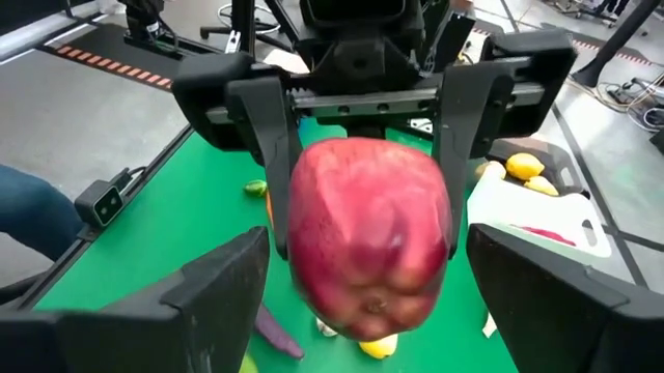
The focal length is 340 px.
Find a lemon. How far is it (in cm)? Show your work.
Location: (524, 165)
Endpoints: (512, 155), (533, 176)
Apparent size = √((533 − 512)² + (176 − 155)²) = 30 px
True size ≈ 6.0 cm
Depth = focal length × true size ÷ apparent size = 340 × 6.0 ÷ 30 = 68.0 cm
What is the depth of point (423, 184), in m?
0.105
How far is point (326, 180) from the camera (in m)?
0.107
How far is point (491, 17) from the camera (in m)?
4.296
